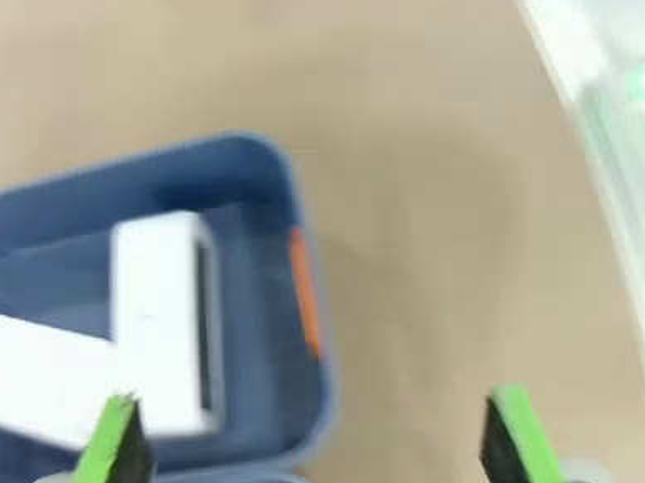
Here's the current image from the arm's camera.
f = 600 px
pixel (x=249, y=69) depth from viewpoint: 486 mm
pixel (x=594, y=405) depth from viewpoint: 389 mm
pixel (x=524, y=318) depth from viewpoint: 411 mm
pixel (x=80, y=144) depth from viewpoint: 471 mm
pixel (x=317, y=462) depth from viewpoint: 384 mm
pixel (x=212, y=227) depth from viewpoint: 431 mm
